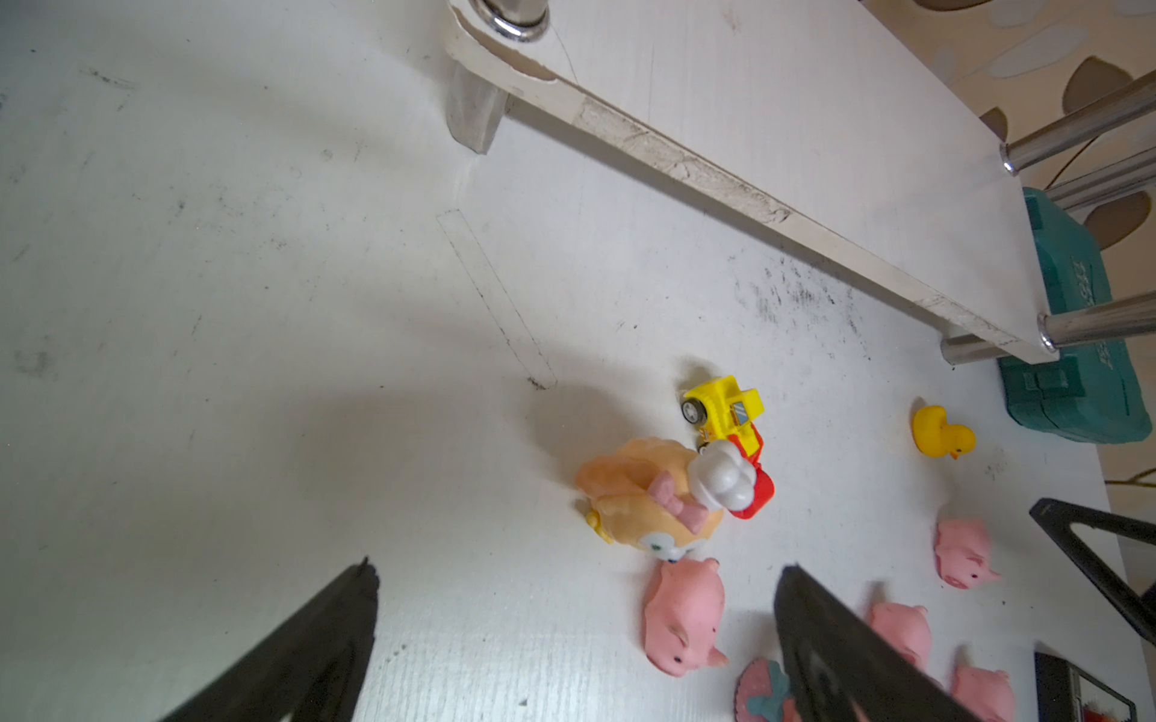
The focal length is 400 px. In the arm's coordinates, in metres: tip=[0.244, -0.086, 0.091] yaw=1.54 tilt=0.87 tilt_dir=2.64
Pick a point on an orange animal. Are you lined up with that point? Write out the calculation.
Orange animal: at (630, 500)
Where the gripper would land if it went straight down: (480, 544)
Gap right in the image ≈ 0.039 m
Gap up in the image ≈ 0.017 m
Image right, in the arm's axes = (cos(yaw), sin(yaw)) = (cos(1.54), sin(1.54)) = (0.031, 1.000)
Image up, in the arm's axes = (-sin(yaw), cos(yaw)) = (-1.000, 0.031)
Move = gap right × image right + gap up × image up = 0.039 × (0.031, 1.000) + 0.017 × (-1.000, 0.031) = (-0.016, 0.040) m
New position = tip + move = (0.244, -0.086) + (-0.016, 0.040) = (0.228, -0.046) m
Distance to move = √((-0.016)² + 0.040²) = 0.043 m
Lined up (within 0.02 m)? 0.043 ≥ 0.02, so no
